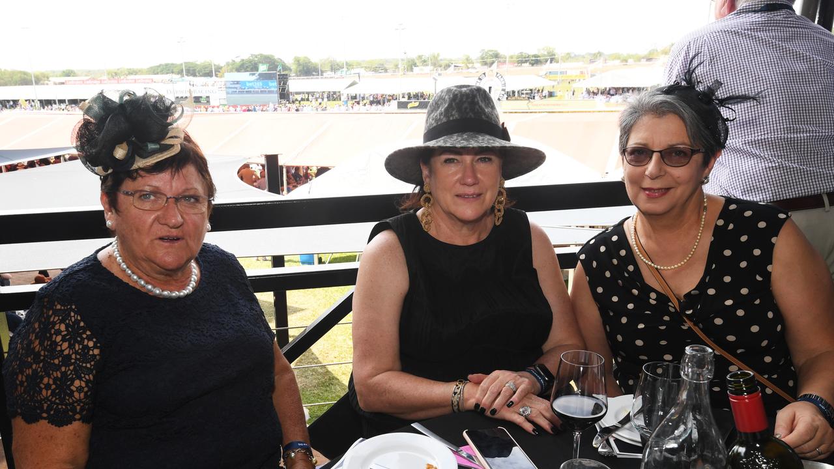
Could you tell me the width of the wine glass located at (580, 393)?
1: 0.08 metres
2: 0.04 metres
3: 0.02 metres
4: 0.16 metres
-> 1
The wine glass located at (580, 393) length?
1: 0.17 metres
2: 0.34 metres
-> 1
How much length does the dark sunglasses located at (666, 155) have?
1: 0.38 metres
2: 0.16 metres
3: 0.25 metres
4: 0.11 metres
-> 2
